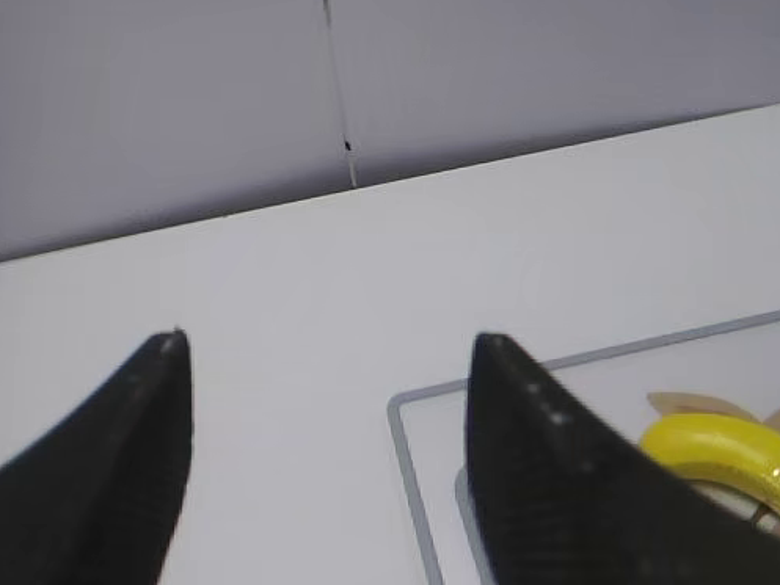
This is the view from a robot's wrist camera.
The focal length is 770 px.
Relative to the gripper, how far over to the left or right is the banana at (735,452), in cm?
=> 22.0 cm to the right
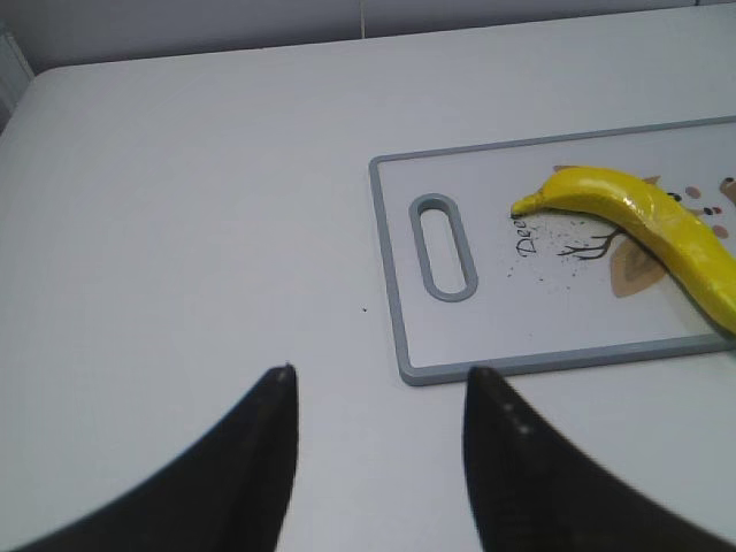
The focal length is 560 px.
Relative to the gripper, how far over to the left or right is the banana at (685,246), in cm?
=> 21.4 cm to the right
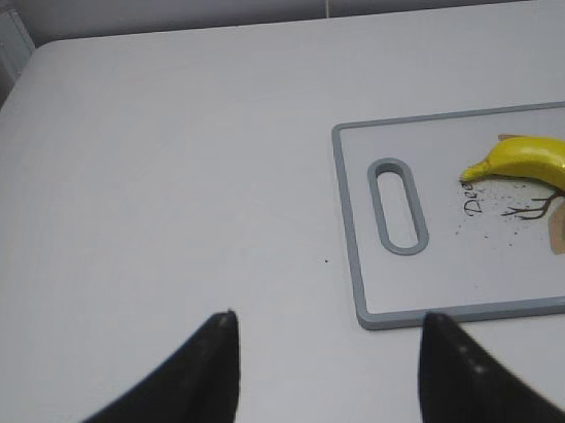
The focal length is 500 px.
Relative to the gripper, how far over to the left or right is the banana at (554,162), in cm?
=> 19.0 cm to the right
